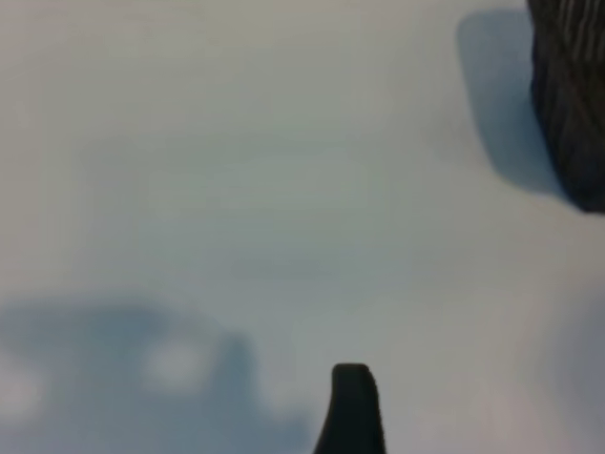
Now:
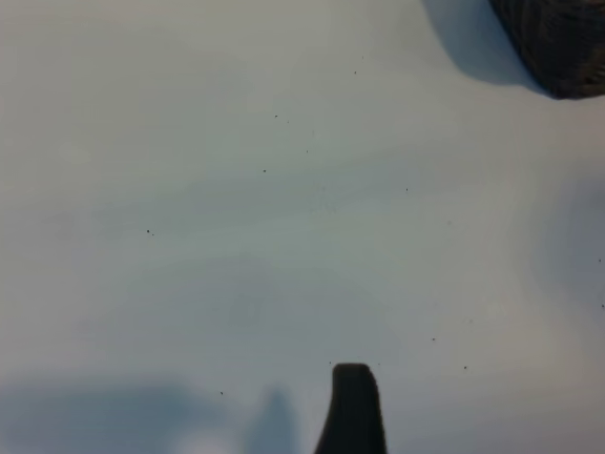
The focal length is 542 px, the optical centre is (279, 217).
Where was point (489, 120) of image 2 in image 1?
[517, 229]
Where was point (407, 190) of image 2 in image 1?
[430, 292]
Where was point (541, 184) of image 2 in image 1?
[557, 300]
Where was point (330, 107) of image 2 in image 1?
[369, 199]
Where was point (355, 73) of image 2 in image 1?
[396, 166]
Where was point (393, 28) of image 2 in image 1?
[438, 124]
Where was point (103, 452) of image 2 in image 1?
out of view
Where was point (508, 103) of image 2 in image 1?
[538, 213]
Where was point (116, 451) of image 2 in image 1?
out of view
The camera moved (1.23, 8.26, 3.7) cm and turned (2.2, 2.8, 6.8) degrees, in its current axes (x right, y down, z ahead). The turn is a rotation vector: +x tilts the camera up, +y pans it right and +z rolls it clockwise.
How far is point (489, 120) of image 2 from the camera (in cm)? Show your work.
Same point in image 1: (517, 229)
Lens distortion: small
With the camera's turn undone = (517, 229) rotated by (-2.2, -2.8, -6.8) degrees = (487, 223)
Parallax in y = 223 − 120 = 103 px
Pixels from centre = 223 − 217 = 6 px
Depth = (focal length × move down − pixels from centre × move ahead) / parallax = (542 × 8.26 − 6 × 3.7) / 103 = (4476.92 − 22.2) / 103 = 4454.72 / 103 = 43.2 cm
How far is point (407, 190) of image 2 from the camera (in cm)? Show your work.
Same point in image 1: (430, 292)
Lens distortion: small
With the camera's turn undone = (430, 292) rotated by (-2.2, -2.8, -6.8) degrees = (412, 295)
Parallax in y = 295 − 190 = 105 px
Pixels from centre = 295 − 217 = 78 px
Depth = (focal length × move down − pixels from centre × move ahead) / parallax = (542 × 8.26 − 78 × 3.7) / 105 = (4476.92 − 288.6) / 105 = 4188.32 / 105 = 39.9 cm
